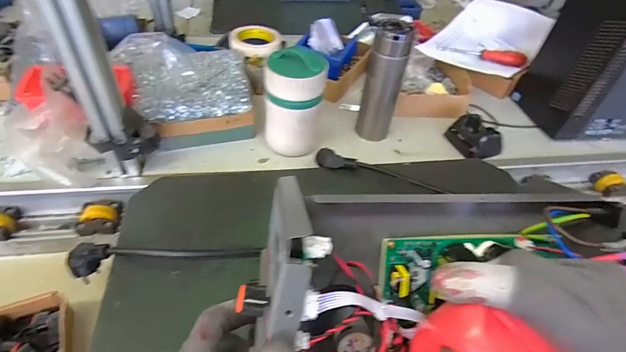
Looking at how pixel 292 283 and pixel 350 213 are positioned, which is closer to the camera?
pixel 292 283

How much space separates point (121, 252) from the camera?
433 millimetres

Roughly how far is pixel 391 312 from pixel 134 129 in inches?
17.77

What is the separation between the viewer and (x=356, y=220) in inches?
11.77

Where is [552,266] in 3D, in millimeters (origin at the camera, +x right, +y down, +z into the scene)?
(111, 42, 165)

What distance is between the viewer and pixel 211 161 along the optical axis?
0.62 metres

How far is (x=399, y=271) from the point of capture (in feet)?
0.92

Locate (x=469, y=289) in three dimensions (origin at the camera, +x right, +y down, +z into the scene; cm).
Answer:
(7.0, 5.1, 15.9)

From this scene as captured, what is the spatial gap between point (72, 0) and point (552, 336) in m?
0.49

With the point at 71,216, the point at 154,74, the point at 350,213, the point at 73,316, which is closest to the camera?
the point at 350,213

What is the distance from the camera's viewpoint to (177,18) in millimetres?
1196

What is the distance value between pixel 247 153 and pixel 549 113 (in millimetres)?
615

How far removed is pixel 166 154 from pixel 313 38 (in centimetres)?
37.7

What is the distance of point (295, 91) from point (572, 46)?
0.55 meters

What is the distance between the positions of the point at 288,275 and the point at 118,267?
31.3 centimetres

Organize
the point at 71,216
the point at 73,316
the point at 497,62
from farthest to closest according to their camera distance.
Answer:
1. the point at 497,62
2. the point at 71,216
3. the point at 73,316

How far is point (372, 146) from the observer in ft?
2.17

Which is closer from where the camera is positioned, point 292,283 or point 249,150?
point 292,283

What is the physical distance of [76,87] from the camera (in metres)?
0.44

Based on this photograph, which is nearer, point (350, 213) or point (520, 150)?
point (350, 213)

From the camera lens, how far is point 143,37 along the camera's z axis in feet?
1.99

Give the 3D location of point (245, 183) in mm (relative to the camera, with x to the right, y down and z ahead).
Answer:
(-100, 11, 528)

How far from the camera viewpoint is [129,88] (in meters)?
0.60
